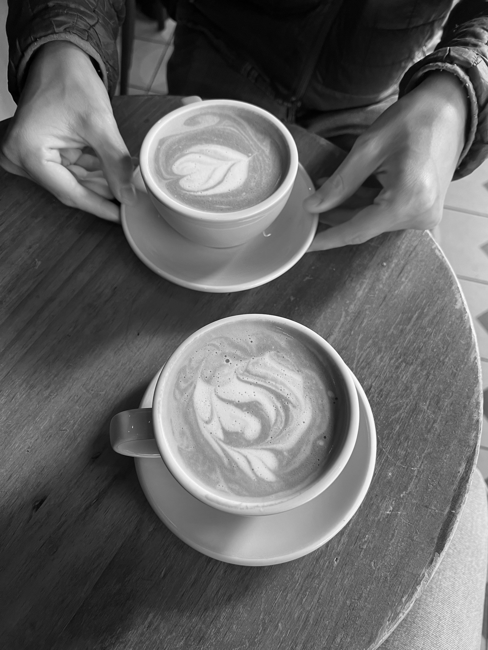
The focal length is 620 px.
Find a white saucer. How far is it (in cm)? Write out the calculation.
Pixel: (261, 528)
Opposite edges: (161, 518), (364, 495)
Size in pixels = sqrt((364 - 161)^2 + (518 - 495)^2) = 204 px
Physical size ≈ 12.2 cm
Distance from the camera = focal length * physical size / size in pixels = 620 * 12.2 / 204 = 37.1 cm
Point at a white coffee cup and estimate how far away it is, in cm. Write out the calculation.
Pixel: (157, 425)
Opposite edges: (110, 438), (358, 413)
Size in pixels = sqrt((358 - 110)^2 + (438 - 413)^2) = 249 px
Physical size ≈ 14.2 cm
Distance from the camera = focal length * physical size / size in pixels = 620 * 14.2 / 249 = 35.4 cm
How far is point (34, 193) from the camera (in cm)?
48.2
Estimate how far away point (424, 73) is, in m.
0.472
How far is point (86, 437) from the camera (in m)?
0.404
